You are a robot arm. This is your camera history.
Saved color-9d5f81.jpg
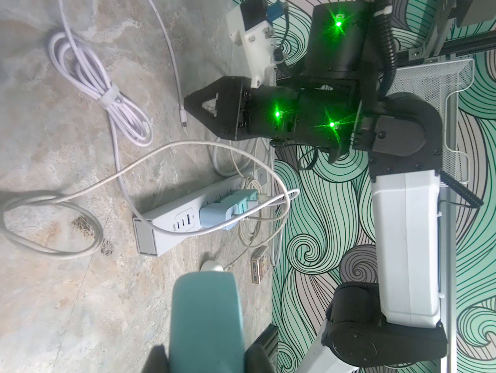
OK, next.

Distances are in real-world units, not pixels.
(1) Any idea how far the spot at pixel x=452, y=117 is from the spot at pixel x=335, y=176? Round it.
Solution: 28 cm
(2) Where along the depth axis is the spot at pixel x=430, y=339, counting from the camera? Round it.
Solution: 32 cm
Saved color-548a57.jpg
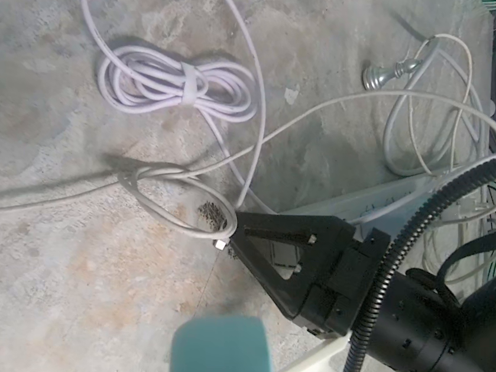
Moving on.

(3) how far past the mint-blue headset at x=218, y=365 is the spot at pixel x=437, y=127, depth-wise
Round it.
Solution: 52 cm
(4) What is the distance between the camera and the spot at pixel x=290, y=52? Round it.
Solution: 38 cm
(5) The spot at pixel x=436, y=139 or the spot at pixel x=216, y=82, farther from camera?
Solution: the spot at pixel x=436, y=139
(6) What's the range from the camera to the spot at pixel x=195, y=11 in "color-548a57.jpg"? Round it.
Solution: 30 cm
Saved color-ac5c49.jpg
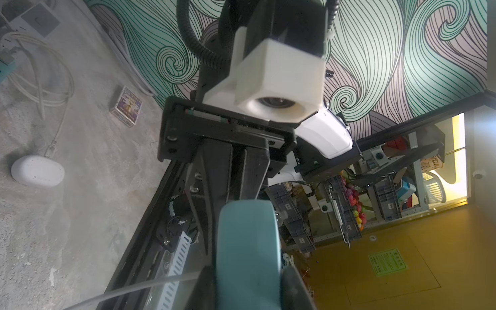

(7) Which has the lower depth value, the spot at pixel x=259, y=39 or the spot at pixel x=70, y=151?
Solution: the spot at pixel x=259, y=39
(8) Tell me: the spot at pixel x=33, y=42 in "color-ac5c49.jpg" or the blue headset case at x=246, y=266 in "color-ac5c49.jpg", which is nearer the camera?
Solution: the blue headset case at x=246, y=266 in "color-ac5c49.jpg"
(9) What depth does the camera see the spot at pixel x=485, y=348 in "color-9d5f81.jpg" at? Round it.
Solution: 69 cm
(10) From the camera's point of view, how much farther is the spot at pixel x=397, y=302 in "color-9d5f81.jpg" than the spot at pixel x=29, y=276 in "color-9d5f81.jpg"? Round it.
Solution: 15 cm
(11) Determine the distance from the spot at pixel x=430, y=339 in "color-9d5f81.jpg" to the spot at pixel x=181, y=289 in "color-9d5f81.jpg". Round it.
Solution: 34 cm
